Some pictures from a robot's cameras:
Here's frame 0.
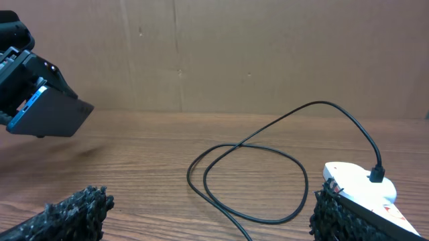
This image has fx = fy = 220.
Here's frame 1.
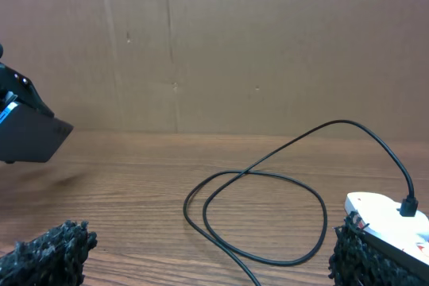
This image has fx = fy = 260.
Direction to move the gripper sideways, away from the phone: right.
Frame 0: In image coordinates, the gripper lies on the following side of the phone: right.
